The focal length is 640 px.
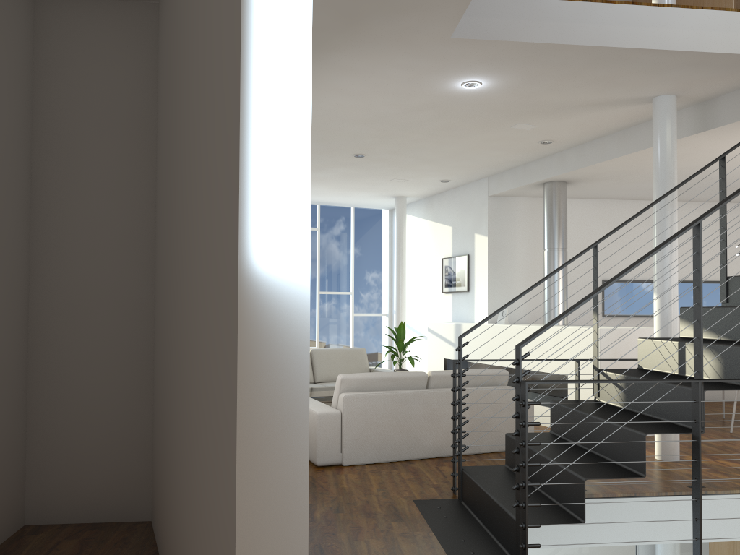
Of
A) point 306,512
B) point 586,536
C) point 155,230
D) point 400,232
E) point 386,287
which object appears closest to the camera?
point 306,512

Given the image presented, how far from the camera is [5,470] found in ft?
8.77

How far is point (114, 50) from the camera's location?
2.97 metres

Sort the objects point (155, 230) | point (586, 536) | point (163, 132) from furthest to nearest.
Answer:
point (586, 536) → point (155, 230) → point (163, 132)

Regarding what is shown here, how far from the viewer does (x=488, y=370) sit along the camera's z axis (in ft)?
14.7

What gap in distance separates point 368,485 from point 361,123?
2722 millimetres

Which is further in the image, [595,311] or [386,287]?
[386,287]

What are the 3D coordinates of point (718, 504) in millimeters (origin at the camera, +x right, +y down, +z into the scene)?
(1891, 1138, 3475)

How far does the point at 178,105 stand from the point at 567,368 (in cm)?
398

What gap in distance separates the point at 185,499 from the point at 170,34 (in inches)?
67.0

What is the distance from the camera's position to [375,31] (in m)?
3.29

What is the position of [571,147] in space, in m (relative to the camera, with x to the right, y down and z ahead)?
(1.77, -1.28, 5.60)

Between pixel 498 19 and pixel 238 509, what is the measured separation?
306cm

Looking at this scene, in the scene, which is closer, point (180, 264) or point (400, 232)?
point (180, 264)

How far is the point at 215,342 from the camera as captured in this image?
135cm

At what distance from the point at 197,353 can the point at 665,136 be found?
3731 mm

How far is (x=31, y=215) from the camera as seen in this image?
291cm

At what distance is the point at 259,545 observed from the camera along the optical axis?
1144 millimetres

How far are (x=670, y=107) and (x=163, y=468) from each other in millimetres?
3801

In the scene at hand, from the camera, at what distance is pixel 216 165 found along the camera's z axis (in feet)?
4.53

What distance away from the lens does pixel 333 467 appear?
3.95 metres

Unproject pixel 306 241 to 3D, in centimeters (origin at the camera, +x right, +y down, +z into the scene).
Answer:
(-12, -10, 119)
